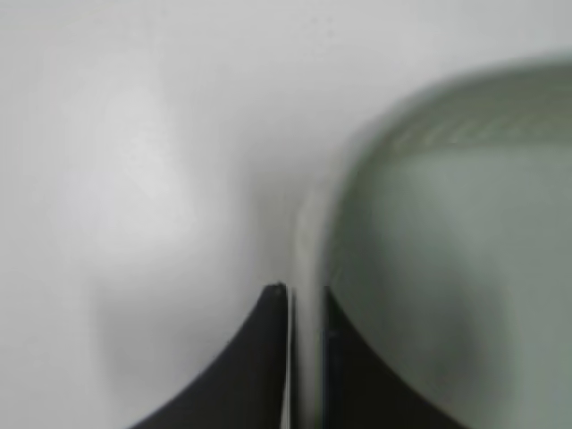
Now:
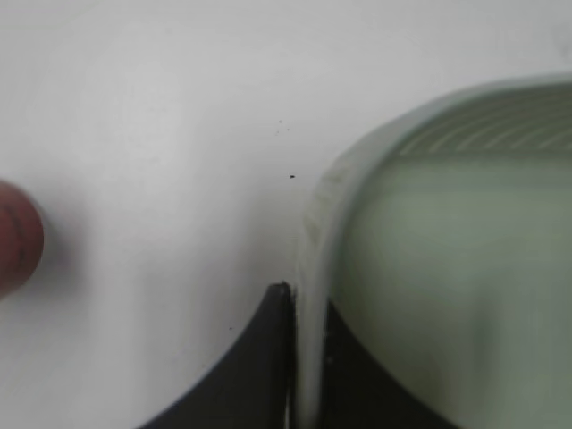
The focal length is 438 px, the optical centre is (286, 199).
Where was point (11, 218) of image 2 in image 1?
out of view
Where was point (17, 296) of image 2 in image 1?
out of view
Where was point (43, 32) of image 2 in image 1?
out of view
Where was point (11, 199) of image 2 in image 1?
out of view
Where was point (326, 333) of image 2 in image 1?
on the gripper
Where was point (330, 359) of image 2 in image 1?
on the gripper
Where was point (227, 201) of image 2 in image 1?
out of view
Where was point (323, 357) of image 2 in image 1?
on the gripper
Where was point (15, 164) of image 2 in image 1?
out of view
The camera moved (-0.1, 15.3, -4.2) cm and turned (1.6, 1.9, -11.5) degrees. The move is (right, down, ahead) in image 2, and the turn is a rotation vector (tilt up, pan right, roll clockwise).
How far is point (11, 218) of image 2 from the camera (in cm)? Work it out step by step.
Match in image 1: out of view, so can't triangulate
Depth: about 16.4 cm
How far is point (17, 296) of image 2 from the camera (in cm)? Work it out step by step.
Match in image 1: out of view, so can't triangulate
Depth: about 19.3 cm
